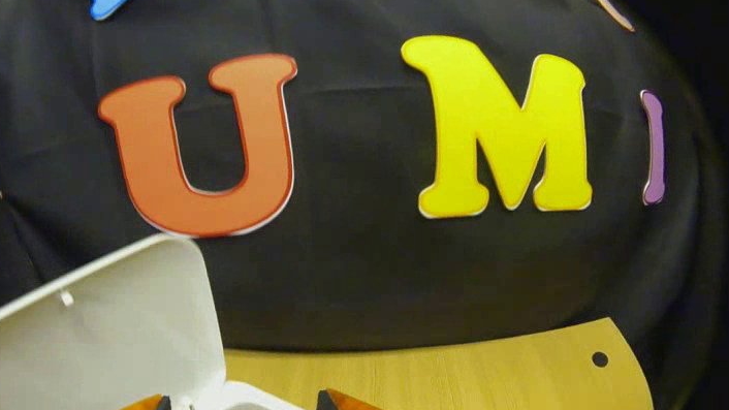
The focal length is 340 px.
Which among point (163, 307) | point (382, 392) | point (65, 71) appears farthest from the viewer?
point (382, 392)

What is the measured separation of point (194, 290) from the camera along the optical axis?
0.175 m

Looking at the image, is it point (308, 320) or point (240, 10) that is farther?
point (308, 320)

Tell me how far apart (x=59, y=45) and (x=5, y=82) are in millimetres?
153

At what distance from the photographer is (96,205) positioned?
38.2 centimetres

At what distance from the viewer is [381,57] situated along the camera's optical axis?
1.315 ft

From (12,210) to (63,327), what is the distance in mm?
553

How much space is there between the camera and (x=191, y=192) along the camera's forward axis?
404mm

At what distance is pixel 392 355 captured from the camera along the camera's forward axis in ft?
1.951

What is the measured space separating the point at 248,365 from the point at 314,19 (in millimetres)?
696

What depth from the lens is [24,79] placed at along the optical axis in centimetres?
30.9

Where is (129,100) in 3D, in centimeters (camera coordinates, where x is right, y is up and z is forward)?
(-30.8, 18.8, 36.3)

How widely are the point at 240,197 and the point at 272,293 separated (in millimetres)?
171

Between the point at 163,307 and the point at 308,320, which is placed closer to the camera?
the point at 163,307

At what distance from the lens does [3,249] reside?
329mm

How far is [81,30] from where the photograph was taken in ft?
1.052

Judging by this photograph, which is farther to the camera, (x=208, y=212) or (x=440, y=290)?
(x=440, y=290)

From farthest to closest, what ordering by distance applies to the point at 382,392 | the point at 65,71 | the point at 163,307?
the point at 382,392 > the point at 65,71 > the point at 163,307

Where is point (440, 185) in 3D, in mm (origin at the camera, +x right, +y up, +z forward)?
(105, 32, 444)

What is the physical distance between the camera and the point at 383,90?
410 mm

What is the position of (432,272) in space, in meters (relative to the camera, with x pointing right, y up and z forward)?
(0.105, -0.107, 0.482)

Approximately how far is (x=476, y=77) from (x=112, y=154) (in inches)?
21.03
